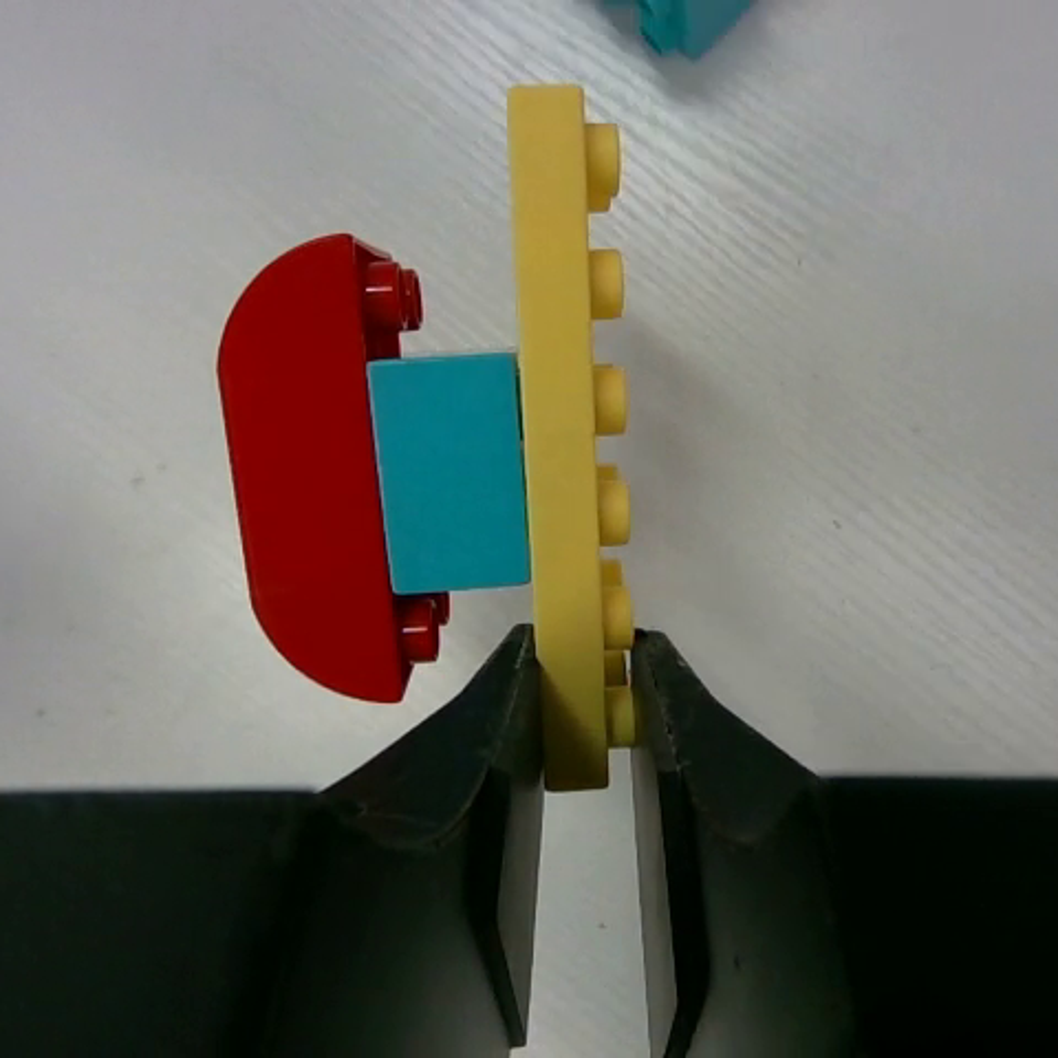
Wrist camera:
(1) What's the actual width across the cyan brick at <446, 472>?
Solution: 1.9 cm
(2) Sanity check: how long is the cyan brick at <446, 472> really?
Solution: 3.2 cm
(3) What's the distance to the cyan brick at <446, 472> from the camera position?
Solution: 11.6 cm
(4) please estimate depth for the rounded red brick at <309, 470>
Solution: 11.7 cm
